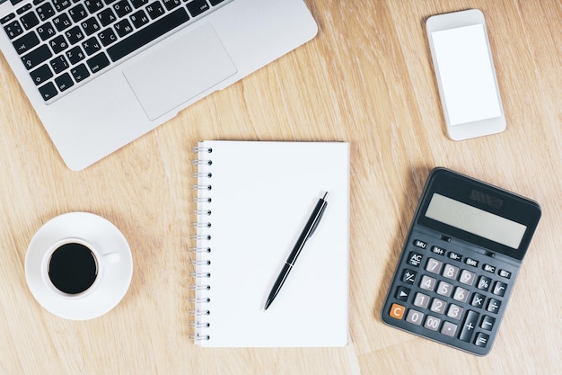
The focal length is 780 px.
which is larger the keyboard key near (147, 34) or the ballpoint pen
ballpoint pen

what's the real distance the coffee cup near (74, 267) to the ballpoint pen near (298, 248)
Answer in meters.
0.230

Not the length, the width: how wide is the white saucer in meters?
0.111

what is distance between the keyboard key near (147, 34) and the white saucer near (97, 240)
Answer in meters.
0.218

